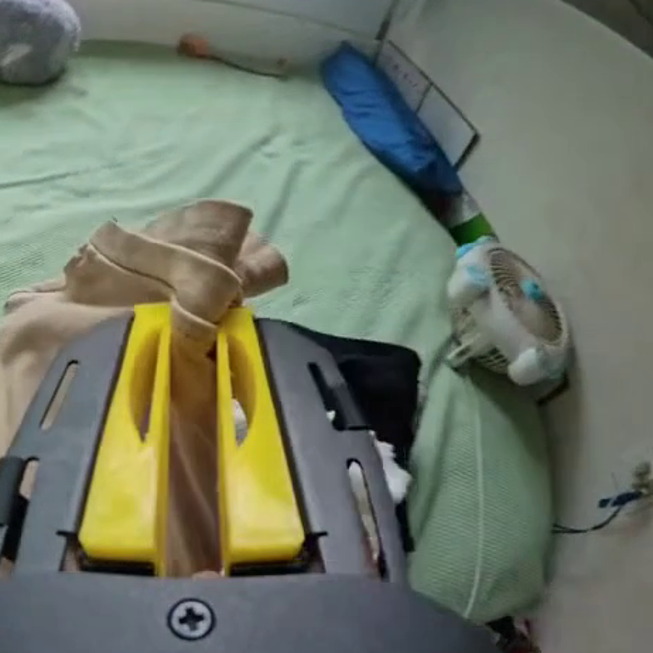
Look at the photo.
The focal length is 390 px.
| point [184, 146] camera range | 28.9 in |
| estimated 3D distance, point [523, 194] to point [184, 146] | 29.3 in |
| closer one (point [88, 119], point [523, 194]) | point [88, 119] |
